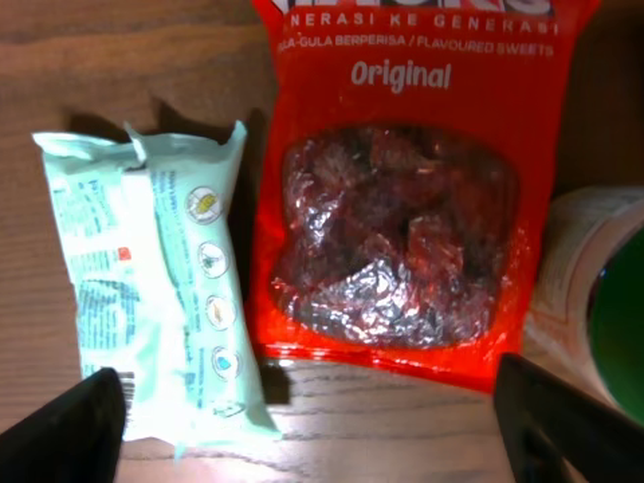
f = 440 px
To reach the package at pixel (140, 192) from the image centre, should the gripper move towards or away from the image's left edge?
Answer:
towards
To push the package off the farther of the photo's left and right edges, which side of it do I poke, left or right?
Answer:
left
